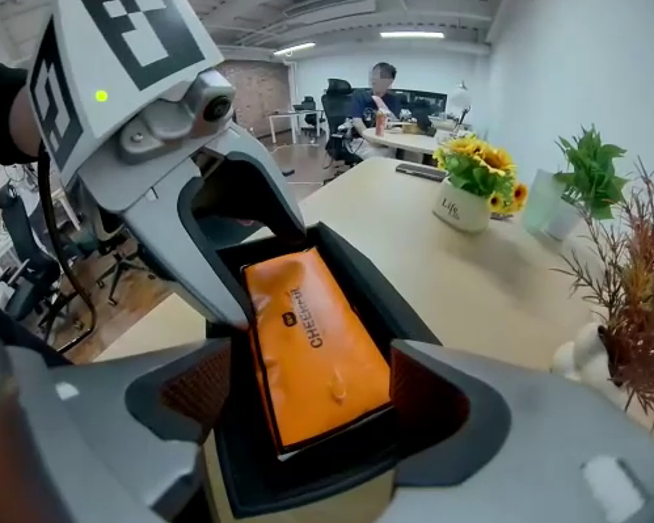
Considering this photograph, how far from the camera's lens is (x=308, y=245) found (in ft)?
0.704

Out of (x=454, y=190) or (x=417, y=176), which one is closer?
(x=454, y=190)

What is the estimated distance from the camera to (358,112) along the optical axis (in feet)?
5.113

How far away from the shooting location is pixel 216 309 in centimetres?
10.9

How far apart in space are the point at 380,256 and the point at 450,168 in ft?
0.726

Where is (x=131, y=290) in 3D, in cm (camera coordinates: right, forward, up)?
(-148.5, 110.9, -25.7)

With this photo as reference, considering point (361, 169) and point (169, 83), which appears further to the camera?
point (361, 169)

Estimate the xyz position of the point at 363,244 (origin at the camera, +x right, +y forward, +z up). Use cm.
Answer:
(6.4, 34.0, 2.9)

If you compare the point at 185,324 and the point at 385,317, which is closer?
the point at 385,317

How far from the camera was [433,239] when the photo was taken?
0.347m

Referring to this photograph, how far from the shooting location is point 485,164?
259 mm

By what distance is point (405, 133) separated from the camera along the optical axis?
1290 mm

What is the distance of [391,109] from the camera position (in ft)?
5.041

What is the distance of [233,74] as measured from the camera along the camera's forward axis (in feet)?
10.493

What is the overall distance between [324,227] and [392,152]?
5.386 feet

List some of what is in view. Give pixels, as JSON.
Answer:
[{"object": "pack", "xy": [315, 340]}]

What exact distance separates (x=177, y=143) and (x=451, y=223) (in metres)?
0.455
